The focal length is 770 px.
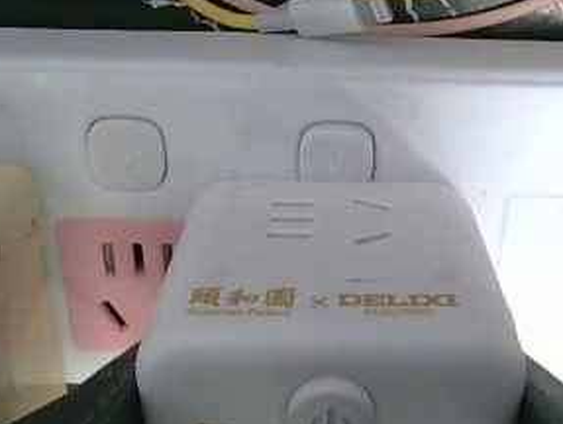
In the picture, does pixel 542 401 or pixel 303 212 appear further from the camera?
pixel 303 212

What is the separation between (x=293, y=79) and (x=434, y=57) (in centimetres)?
2.8

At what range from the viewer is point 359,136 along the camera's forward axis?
0.151m

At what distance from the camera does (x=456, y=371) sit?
0.104m

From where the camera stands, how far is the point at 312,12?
0.507 ft

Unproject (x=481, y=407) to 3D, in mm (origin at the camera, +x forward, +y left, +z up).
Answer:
(106, -29, -28)

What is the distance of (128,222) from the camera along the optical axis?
0.162 metres

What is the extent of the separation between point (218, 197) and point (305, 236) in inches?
0.86

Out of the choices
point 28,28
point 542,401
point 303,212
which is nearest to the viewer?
point 542,401

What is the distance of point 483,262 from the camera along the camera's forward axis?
12.4 cm

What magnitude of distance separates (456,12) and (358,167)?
4.5cm

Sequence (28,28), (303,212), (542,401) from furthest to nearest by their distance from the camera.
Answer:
(28,28), (303,212), (542,401)

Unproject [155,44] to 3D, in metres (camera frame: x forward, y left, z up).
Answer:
(0.152, 0.024, 0.032)

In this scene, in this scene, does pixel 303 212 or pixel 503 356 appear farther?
pixel 303 212

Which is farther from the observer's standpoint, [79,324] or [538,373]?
[79,324]

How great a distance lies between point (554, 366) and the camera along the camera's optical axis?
0.568 ft

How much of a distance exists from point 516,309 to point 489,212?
25 mm

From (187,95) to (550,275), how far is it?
3.37 inches

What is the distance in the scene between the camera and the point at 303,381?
10.7cm

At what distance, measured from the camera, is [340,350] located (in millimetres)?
106

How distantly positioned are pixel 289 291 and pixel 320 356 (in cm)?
1.4

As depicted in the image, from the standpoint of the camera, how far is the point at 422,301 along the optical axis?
0.113 m

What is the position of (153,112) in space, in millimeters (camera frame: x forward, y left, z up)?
(151, 24, 19)
